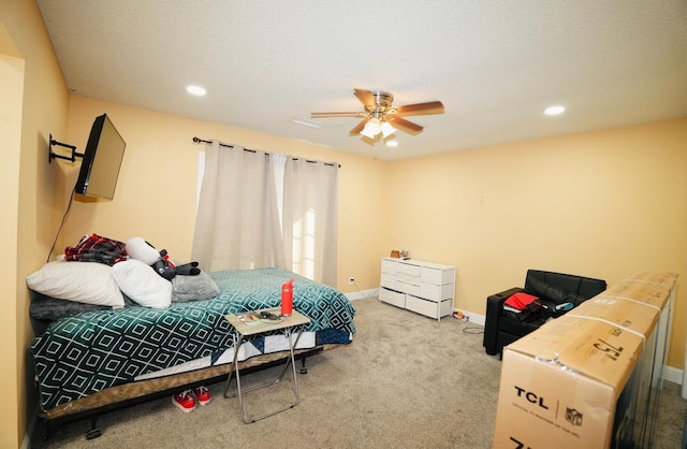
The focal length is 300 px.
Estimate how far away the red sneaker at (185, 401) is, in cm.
209.6
